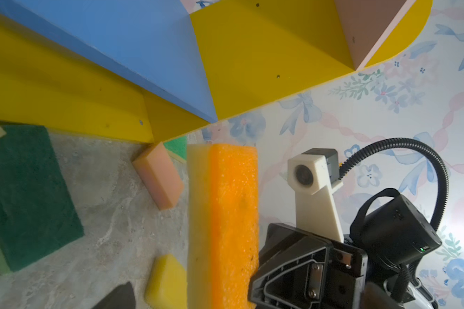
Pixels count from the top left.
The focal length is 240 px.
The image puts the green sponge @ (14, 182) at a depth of 20.5 cm.
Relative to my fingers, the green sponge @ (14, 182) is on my left.
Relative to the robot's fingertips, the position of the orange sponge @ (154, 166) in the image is higher.
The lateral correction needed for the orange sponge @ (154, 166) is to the left.
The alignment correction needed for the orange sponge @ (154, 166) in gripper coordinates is 15.3 cm left and 10.2 cm down.
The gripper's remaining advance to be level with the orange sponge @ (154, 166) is 29.9 cm.
